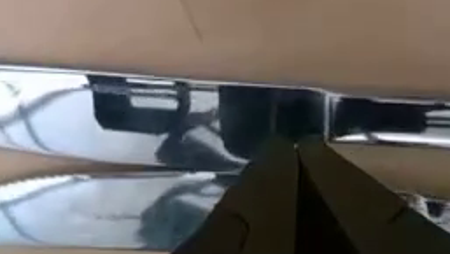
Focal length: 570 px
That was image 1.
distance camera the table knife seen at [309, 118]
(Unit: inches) 4.4 inches
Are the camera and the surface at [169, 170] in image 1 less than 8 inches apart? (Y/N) Y
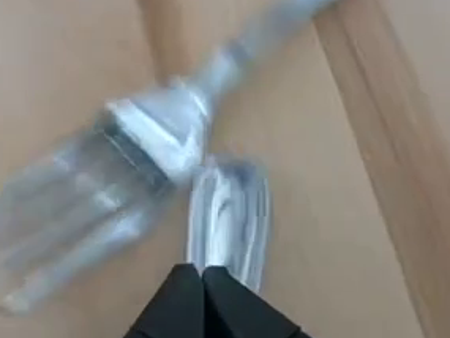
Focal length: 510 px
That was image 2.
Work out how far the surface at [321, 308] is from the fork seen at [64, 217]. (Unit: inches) 2.6 inches
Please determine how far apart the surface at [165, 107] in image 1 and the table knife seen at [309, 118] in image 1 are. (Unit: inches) 1.1 inches
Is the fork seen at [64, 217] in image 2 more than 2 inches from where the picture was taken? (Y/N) Y
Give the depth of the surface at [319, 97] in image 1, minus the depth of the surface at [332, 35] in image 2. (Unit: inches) -1.4 inches
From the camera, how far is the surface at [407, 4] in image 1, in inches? 4.1 inches
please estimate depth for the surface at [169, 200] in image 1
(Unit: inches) 4.8 inches
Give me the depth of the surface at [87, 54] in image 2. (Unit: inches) 5.2 inches
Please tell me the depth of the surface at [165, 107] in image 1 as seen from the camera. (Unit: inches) 4.5 inches
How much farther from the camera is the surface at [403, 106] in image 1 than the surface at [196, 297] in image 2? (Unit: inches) 1.0 inches
